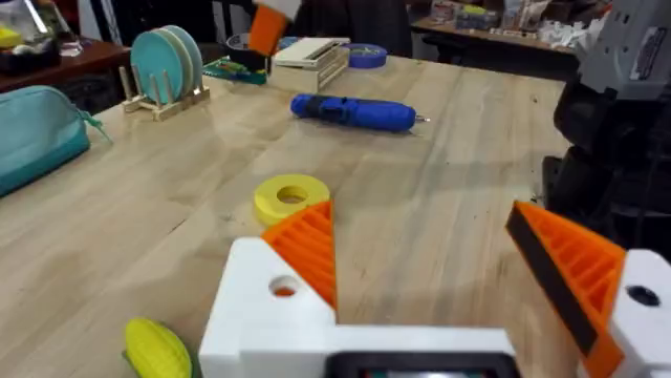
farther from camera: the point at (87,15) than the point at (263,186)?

Yes

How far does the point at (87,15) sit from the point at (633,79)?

371.8 centimeters

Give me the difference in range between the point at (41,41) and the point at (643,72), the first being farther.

82.8 centimeters

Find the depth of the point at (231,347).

10.9 centimeters

